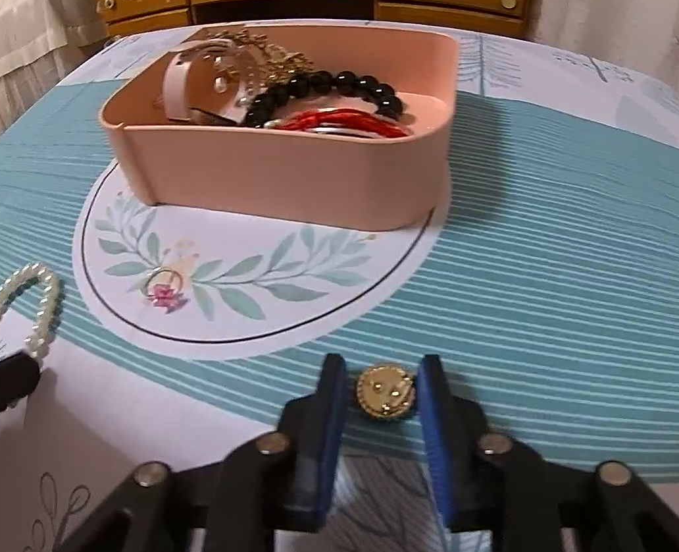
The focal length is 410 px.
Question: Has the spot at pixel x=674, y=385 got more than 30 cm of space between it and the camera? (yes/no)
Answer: No.

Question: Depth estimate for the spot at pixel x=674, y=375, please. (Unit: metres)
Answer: 0.116 m.

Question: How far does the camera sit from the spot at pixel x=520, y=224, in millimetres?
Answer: 168 mm.

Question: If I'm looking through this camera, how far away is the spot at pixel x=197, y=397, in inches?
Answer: 5.2 in.

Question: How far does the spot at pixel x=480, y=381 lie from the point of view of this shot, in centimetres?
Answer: 12.7 cm.

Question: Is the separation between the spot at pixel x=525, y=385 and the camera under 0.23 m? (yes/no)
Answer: Yes.

